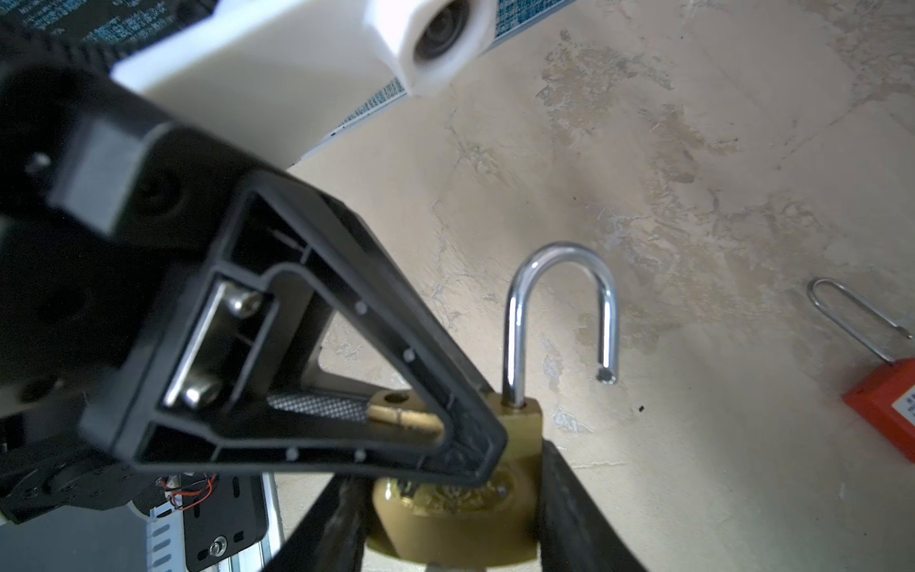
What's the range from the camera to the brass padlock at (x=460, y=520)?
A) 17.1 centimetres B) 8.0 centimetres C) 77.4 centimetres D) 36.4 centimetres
B
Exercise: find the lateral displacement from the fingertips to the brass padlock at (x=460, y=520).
right by 0.3 centimetres
